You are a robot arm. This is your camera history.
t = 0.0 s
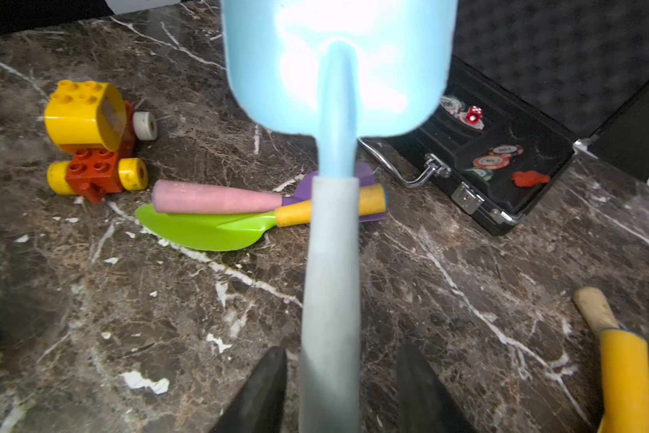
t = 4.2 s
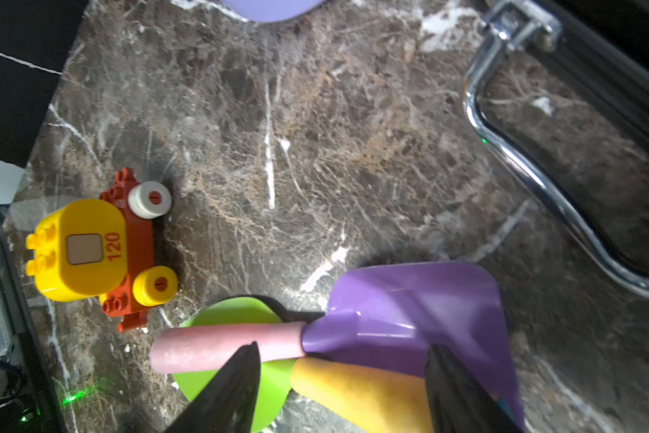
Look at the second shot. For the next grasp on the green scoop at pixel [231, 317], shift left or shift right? left
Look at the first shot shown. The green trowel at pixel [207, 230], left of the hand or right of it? left
